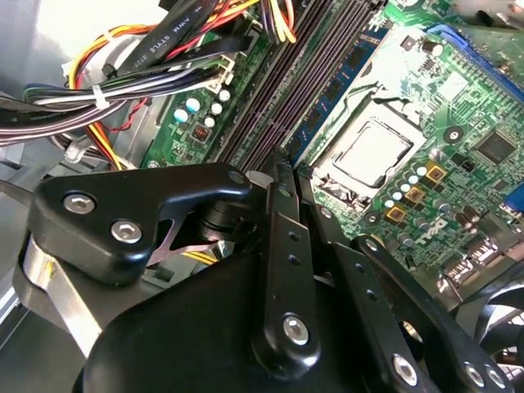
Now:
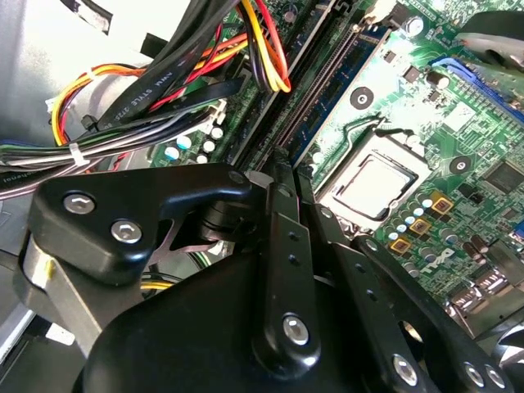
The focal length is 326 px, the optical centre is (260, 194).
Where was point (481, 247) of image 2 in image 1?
[473, 216]
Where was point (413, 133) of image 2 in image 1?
[409, 102]
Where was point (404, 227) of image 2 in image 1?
[399, 194]
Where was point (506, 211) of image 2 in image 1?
[496, 182]
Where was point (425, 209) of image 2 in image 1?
[420, 177]
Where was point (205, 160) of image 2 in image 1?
[212, 125]
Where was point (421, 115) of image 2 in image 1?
[417, 84]
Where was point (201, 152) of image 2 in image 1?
[208, 115]
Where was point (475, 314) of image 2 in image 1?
[466, 285]
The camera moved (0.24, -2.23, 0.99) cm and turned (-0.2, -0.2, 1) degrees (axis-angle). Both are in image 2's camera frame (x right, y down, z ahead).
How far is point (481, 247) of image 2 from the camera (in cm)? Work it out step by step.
In image 1: (473, 216)
Lens distortion: small
Corrected for the turn = (473, 216) rotated by (0.2, 0.2, -1) degrees = (475, 211)
Shift in y = 211 - 247 = -36 px
Pixels from centre = 211 - 194 = 17 px
Depth = (focal length * move down - pixels from centre * move ahead) / shift = (326 * (-2.23) - 17 * 0.99) / (-36) = (-726.98 - 16.83) / (-36) = -743.81 / (-36) = 20.7 cm
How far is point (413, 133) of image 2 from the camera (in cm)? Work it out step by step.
In image 1: (409, 102)
Lens distortion: small
Corrected for the turn = (409, 102) rotated by (0.2, 0.2, -1) degrees = (409, 98)
Shift in y = 98 - 133 = -35 px
Pixels from centre = 98 - 194 = -96 px
Depth = (focal length * move down - pixels from centre * move ahead) / shift = (326 * (-2.23) - (-96) * 0.99) / (-35) = (-726.98 - (-95.04)) / (-35) = -631.94 / (-35) = 18.1 cm
